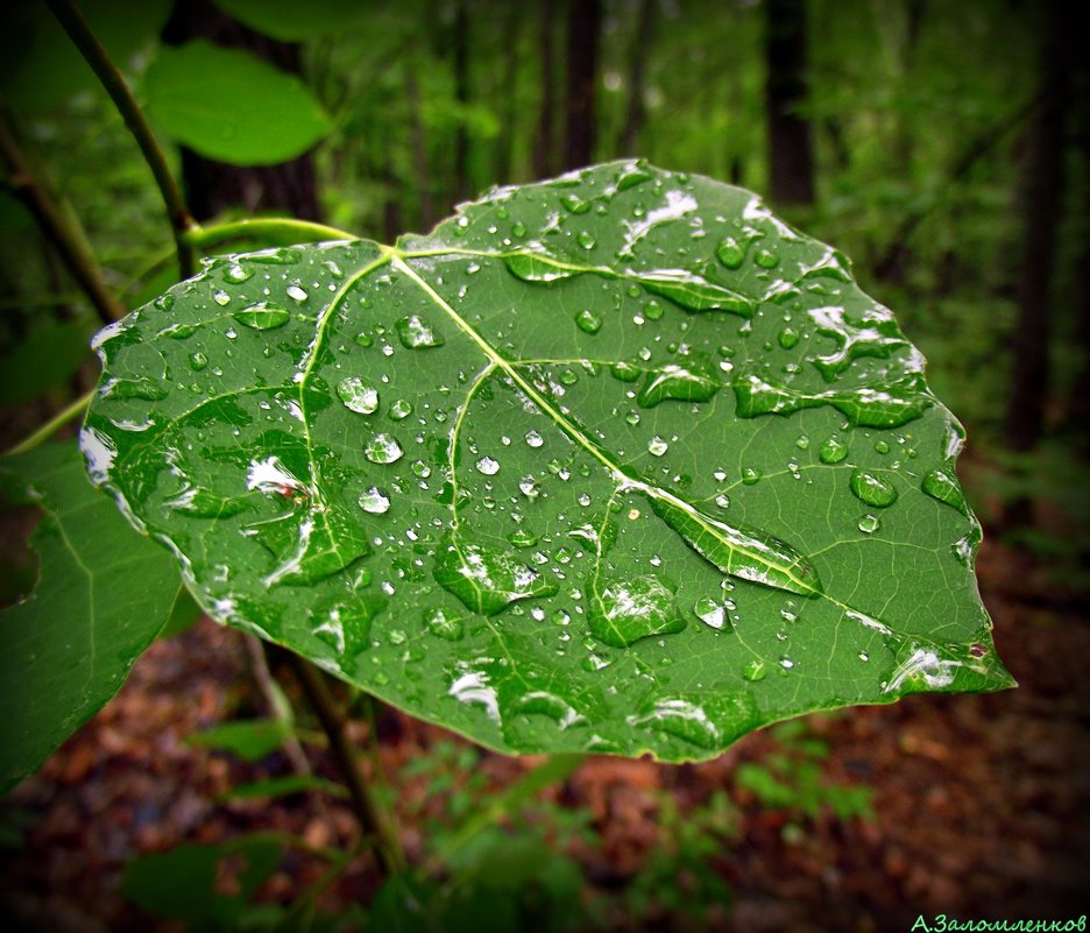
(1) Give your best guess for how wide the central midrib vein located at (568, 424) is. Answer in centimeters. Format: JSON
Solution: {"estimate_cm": 0.1}
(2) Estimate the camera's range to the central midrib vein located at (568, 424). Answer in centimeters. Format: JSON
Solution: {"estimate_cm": 7.0}
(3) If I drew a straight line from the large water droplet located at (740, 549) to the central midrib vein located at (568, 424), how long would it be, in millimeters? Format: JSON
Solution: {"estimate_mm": 20}
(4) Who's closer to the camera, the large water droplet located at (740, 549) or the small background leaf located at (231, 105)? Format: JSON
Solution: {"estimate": "large water droplet"}
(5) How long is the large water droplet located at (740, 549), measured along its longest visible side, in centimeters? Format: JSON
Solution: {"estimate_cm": 1.7}
